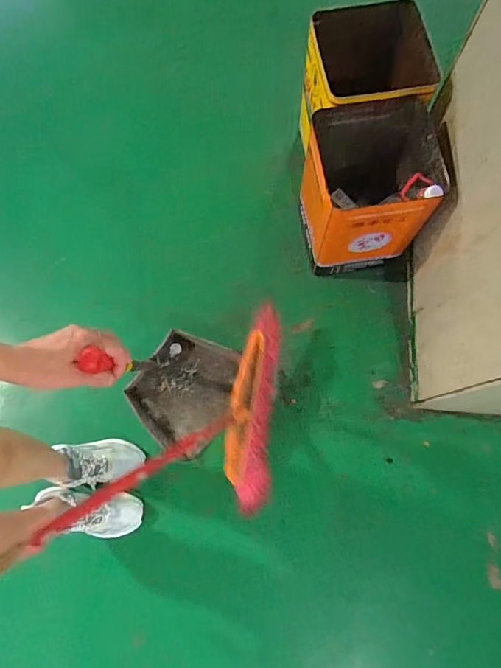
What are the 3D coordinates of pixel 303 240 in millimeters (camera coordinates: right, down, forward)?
(133, -232, 1107)

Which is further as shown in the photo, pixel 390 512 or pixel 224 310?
pixel 224 310

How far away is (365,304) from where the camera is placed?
1100mm

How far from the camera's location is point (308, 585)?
102.6cm

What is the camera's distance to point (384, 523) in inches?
40.15

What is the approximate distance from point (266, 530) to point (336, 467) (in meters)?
0.22

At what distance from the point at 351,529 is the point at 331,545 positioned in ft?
0.19

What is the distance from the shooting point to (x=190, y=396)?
111.0 cm

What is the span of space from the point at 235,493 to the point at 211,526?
10.6cm

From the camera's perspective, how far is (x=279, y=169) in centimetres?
104.4

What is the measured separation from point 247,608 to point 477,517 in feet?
1.91

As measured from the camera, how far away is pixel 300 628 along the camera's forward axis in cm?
102.1

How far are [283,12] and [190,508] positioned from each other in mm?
1090

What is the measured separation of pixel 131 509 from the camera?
1.04 meters

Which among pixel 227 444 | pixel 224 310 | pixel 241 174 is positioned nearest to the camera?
pixel 227 444

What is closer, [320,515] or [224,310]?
[320,515]

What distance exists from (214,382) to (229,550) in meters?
0.40

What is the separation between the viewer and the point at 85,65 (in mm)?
1133

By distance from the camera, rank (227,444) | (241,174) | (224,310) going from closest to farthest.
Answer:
(227,444) → (241,174) → (224,310)

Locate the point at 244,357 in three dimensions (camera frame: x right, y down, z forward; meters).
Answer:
(-0.011, 0.048, 0.920)

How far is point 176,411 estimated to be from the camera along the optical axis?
1105mm

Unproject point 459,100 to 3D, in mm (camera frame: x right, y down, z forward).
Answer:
(354, -395, 754)
